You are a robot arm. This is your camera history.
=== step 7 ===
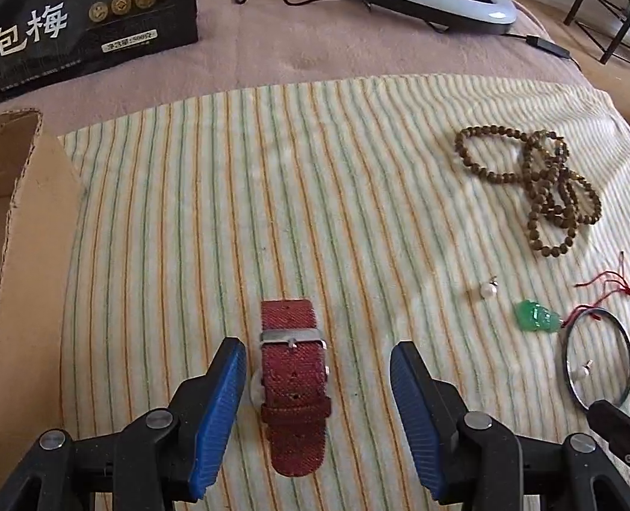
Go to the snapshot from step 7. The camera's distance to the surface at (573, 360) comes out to 17.0 centimeters.
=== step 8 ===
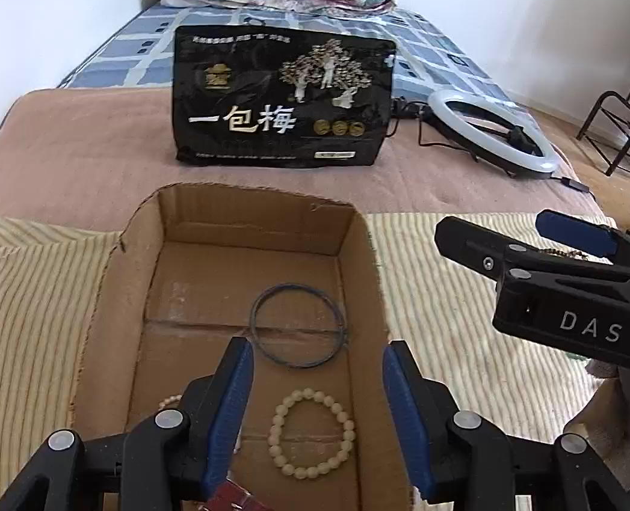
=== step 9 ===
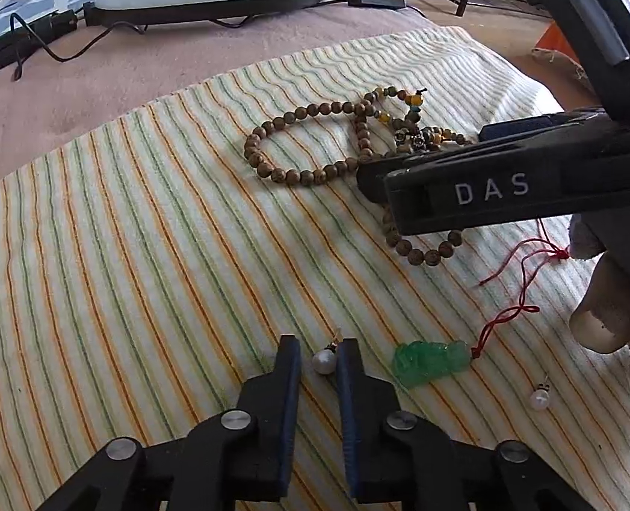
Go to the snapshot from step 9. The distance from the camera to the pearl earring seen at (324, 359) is 11.9 centimeters.
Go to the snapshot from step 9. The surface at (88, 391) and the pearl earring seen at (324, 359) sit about 8.3 centimeters from each other.
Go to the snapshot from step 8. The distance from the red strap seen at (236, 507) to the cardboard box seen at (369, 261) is 17.9 centimeters.
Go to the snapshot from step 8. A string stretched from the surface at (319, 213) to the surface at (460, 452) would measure 23.7 centimeters.
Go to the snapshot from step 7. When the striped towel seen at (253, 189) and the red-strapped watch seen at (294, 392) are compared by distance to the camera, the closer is the red-strapped watch.
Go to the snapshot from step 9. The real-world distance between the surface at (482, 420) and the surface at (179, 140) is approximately 18.4 centimeters.
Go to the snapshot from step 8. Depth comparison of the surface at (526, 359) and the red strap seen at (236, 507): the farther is the surface at (526, 359).
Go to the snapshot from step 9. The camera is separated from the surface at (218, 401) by 11.0 centimeters.
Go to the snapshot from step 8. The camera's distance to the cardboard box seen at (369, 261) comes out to 25.8 centimeters.
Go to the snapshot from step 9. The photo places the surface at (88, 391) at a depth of 10.4 centimeters.
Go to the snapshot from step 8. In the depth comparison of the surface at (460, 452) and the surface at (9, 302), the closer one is the surface at (460, 452).
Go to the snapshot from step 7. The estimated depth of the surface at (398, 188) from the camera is 20.4 centimeters.
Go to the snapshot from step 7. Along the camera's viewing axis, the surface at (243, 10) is 29.3 centimeters out.
